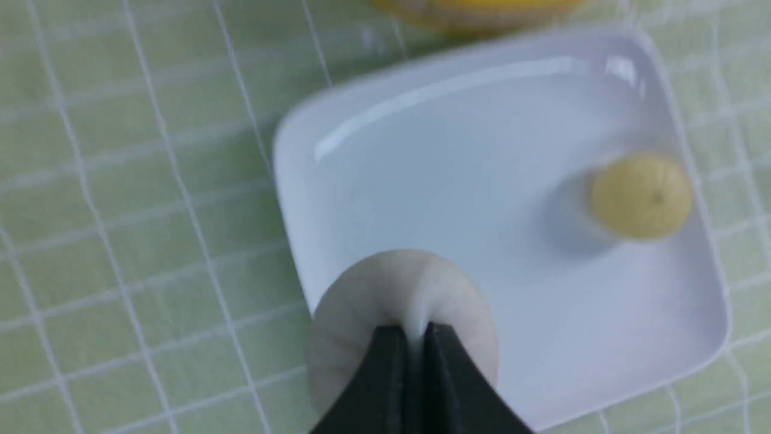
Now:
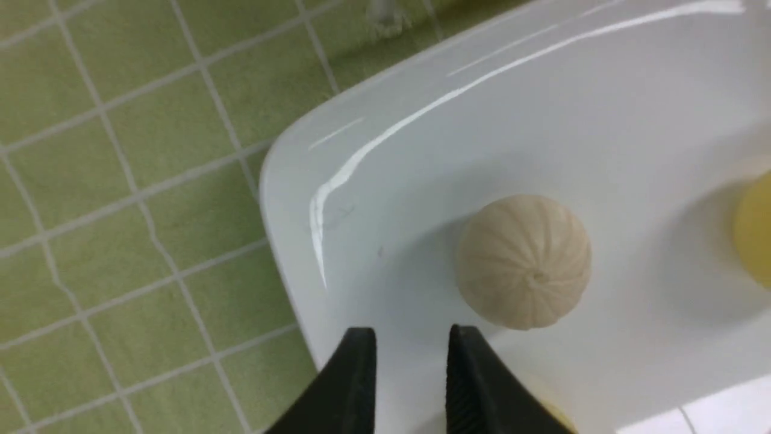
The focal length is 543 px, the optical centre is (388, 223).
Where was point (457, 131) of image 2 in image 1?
[412, 126]
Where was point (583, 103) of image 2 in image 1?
[499, 116]
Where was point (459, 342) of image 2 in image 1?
on the gripper
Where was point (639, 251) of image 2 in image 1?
[528, 223]
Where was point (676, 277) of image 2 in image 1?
[551, 243]
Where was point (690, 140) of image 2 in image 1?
[566, 148]
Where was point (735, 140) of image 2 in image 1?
[595, 151]
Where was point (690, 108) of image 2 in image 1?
[568, 127]
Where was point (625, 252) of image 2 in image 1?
[519, 223]
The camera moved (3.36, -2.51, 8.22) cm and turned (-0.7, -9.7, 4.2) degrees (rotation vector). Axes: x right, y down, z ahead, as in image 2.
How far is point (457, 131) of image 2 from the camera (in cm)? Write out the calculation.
Match in image 1: (412, 126)
Lens distortion: small
With the camera's turn undone = (412, 126) rotated by (0.7, 9.7, -4.2) degrees = (498, 112)
Disparity in x = 498 − 457 = 41 px
Pixels from centre = 498 − 388 = 110 px
Depth = (focal length × move right − pixels from centre × move ahead) / disparity = (543 × 3.36 − 110 × 8.22) / 41 = (1824.48 − 904.2) / 41 = 920.28 / 41 = 22.4 cm
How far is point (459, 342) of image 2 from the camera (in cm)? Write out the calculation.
Match in image 1: it moves with the camera, so can't triangulate
Estimated depth ≈ 10.6 cm
